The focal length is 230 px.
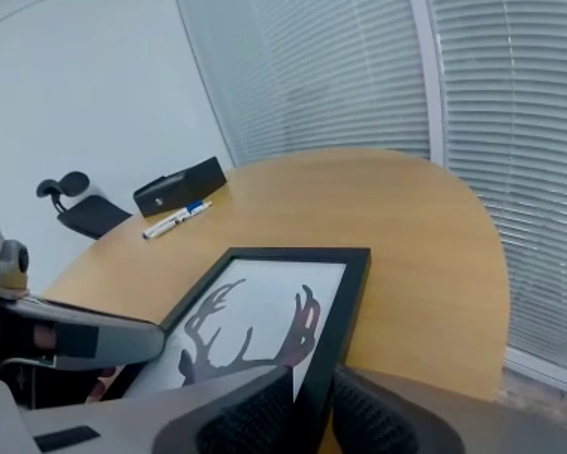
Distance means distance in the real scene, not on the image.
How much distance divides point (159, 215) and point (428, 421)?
2.385ft

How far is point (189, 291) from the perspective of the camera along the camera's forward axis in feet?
0.701

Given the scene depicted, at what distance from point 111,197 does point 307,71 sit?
1288 millimetres

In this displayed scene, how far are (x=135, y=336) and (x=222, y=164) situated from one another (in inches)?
57.33

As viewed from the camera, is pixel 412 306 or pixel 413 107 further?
pixel 413 107

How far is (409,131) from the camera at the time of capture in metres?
0.539

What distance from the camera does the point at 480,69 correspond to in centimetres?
33.2

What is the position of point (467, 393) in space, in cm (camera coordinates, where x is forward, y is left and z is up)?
(7.4, -9.2, -8.3)

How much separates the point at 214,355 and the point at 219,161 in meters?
1.473

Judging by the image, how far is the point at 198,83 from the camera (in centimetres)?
121.8

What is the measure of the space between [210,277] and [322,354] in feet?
0.464

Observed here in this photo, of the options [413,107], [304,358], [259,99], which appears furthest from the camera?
[259,99]

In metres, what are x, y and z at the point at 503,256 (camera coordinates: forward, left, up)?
(0.137, -0.182, -0.020)

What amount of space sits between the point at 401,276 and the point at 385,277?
13mm

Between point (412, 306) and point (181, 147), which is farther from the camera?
point (181, 147)

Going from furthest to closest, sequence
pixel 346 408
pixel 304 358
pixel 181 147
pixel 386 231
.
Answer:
pixel 181 147, pixel 386 231, pixel 304 358, pixel 346 408

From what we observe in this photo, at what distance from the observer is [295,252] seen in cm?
21.3

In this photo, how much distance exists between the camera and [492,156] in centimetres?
39.3

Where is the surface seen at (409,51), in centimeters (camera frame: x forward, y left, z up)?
(43.2, -28.8, 43.4)

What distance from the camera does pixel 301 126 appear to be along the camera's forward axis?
83.8 centimetres

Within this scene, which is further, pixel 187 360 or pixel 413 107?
pixel 413 107

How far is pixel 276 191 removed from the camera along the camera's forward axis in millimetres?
451

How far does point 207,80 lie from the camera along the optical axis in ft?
3.817
